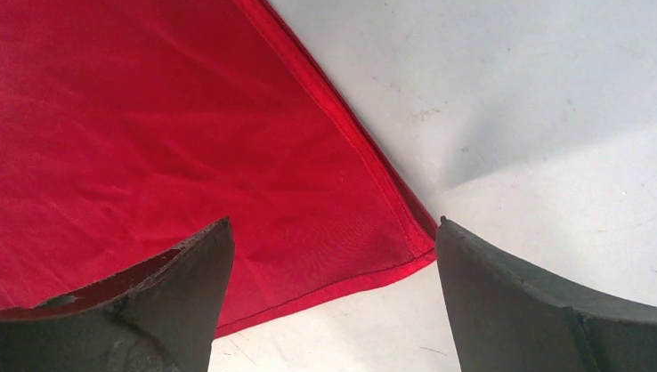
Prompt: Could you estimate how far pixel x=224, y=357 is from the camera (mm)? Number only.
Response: 311

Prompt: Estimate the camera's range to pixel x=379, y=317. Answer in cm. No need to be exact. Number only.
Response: 22

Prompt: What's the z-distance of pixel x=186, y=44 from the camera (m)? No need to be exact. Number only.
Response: 0.16

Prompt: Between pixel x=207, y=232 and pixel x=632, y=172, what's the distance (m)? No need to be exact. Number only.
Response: 0.15

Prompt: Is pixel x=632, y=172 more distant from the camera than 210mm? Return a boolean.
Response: False

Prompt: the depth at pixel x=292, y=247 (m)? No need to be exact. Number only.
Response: 0.21

